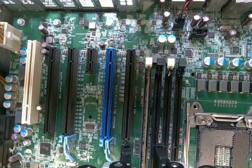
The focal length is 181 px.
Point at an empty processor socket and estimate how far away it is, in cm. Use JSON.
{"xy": [224, 148], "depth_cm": 17.6}
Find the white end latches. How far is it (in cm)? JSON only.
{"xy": [148, 61], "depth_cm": 16.8}
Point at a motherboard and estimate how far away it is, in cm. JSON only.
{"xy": [87, 115], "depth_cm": 19.1}
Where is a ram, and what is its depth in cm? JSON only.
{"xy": [144, 125], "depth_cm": 18.2}
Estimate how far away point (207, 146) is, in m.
0.176
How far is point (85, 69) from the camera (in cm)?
19.2
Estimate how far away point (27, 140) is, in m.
0.194
